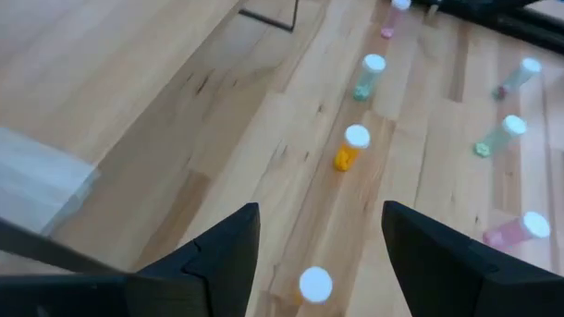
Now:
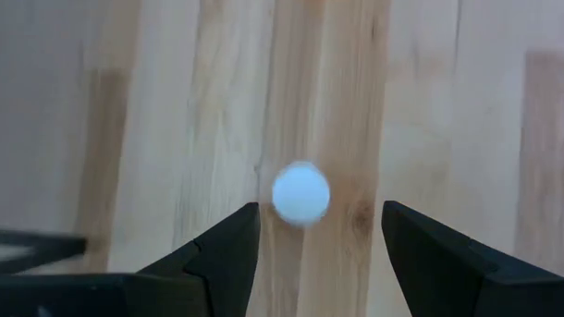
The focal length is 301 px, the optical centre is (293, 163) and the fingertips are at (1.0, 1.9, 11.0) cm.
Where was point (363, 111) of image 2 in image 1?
[350, 253]
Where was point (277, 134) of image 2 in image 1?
[295, 250]
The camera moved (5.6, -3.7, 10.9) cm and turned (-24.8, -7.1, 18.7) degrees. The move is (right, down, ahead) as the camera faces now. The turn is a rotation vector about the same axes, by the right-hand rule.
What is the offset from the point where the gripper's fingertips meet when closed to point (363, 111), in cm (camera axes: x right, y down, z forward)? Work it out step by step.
Same point in image 1: (350, 253)
Lens distortion: small
Without the rotation = (350, 253) rotated by (24.8, 7.1, -18.7) degrees = (393, 93)
Parallax in x = 393 - 363 = 30 px
Pixels from centre = 393 - 293 = 100 px
Depth = (focal length * move right - pixels from centre * move ahead) / parallax = (301 * 5.6 - 100 * 10.9) / 30 = (1685.6 - 1090) / 30 = 595.6 / 30 = 19.9 cm
Right of the camera = (x - centre x) * depth / focal length = (363 - 293) * 19.9 / 301 = 4.6 cm
Down from the camera = (y - centre y) * depth / focal length = (111 - 163) * 19.9 / 301 = -3.4 cm
Offset = (right, down, depth) - fingertips = (4.6, -3.4, 19.9) - (1.0, 1.9, 11.0) = (3.6, -5.3, 8.9) cm
Between the fingers? no
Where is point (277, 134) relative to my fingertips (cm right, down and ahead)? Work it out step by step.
Same point in image 1: (295, 250)
Lens distortion: small
Without the rotation = (295, 250) rotated by (24.8, 7.1, -18.7) degrees = (338, 108)
Parallax in x = 338 - 277 = 61 px
Pixels from centre = 338 - 293 = 45 px
Depth = (focal length * move right - pixels from centre * move ahead) / parallax = (301 * 5.6 - 45 * 10.9) / 61 = (1685.6 - 490.5) / 61 = 1195.1 / 61 = 19.6 cm
Right of the camera = (x - centre x) * depth / focal length = (277 - 293) * 19.6 / 301 = -1.0 cm
Down from the camera = (y - centre y) * depth / focal length = (134 - 163) * 19.6 / 301 = -1.9 cm
Offset = (right, down, depth) - fingertips = (-1.0, -1.9, 19.6) - (1.0, 1.9, 11.0) = (-2.0, -3.8, 8.6) cm
Between the fingers? no
